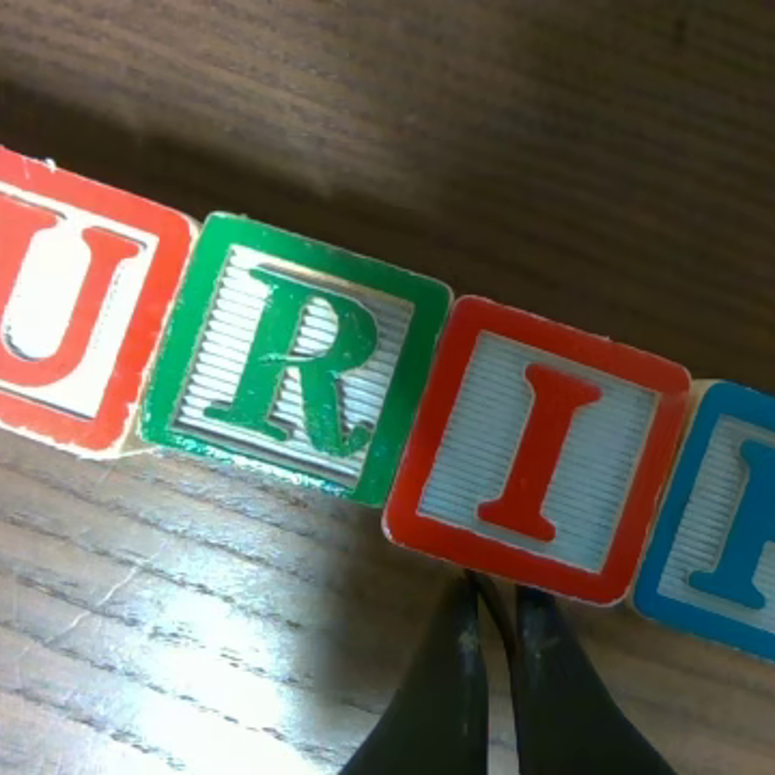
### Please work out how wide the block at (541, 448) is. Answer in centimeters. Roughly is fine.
3

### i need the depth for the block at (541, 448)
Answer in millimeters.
81

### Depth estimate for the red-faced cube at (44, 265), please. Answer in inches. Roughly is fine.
3

